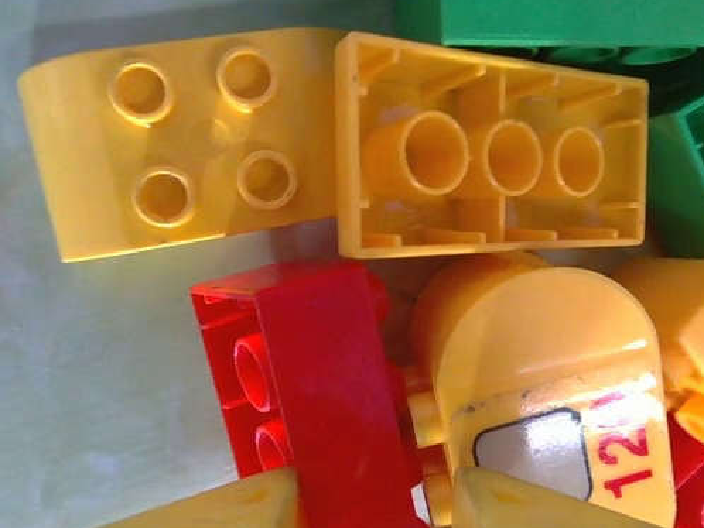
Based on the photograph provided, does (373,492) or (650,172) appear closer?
(373,492)

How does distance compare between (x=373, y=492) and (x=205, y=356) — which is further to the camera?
(x=205, y=356)

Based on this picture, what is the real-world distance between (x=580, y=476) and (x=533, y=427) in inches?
0.53

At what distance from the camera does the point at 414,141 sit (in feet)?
0.30

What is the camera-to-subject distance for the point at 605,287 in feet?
0.30

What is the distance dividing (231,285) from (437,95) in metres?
0.05

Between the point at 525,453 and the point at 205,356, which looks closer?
the point at 525,453

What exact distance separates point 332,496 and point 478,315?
0.04 meters

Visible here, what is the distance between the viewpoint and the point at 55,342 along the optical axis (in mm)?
109

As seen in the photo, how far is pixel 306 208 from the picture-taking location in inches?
3.66

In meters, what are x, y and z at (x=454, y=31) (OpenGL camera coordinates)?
(0.015, 0.035, -0.084)

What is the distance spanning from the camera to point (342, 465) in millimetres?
84

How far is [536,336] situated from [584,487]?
29 mm

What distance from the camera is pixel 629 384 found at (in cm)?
9.2

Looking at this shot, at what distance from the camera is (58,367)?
4.30 inches

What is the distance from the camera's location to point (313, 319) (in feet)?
0.27

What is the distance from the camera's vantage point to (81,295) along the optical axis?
0.357ft

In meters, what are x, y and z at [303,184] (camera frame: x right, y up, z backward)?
(-0.008, 0.013, -0.092)

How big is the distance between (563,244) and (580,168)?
15 millimetres

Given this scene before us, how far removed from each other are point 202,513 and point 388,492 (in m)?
0.03

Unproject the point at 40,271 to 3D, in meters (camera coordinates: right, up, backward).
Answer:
(-0.059, -0.002, -0.107)
